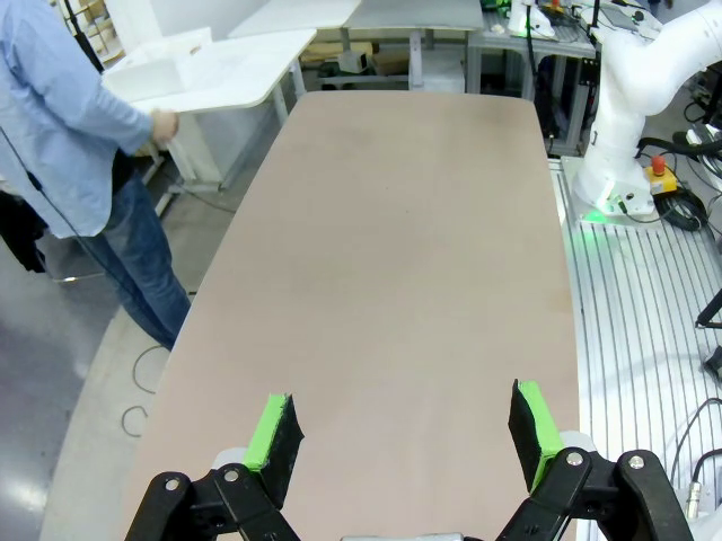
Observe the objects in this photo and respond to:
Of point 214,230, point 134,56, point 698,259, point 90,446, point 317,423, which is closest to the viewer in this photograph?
point 317,423

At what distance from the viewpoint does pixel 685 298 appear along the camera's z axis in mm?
686

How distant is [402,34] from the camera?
3416mm

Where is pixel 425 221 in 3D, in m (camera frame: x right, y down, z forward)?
(0.111, -0.096, 0.698)

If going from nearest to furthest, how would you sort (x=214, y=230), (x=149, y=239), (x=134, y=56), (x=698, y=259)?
(x=698, y=259) → (x=149, y=239) → (x=134, y=56) → (x=214, y=230)

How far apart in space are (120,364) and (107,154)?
3.962 ft

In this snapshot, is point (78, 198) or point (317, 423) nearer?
point (317, 423)

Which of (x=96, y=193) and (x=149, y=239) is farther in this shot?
(x=149, y=239)

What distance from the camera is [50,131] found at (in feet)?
2.08

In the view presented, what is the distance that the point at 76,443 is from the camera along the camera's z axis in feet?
4.62

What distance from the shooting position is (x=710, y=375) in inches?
22.57

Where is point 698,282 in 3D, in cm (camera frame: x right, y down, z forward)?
(76.6, 1.2, 70.4)

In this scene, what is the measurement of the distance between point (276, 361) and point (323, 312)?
0.332ft

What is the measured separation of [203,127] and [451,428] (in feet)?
6.99

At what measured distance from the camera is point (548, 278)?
59.8 centimetres

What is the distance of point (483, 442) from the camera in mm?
467

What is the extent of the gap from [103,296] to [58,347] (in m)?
0.39

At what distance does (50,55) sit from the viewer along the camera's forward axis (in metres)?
0.51

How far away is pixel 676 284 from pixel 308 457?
2.687 feet

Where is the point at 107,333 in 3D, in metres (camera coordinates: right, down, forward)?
(-1.267, 0.279, 1.761)

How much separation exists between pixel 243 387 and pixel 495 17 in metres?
2.16

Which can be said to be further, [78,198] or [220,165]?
[220,165]

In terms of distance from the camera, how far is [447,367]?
1.754 ft
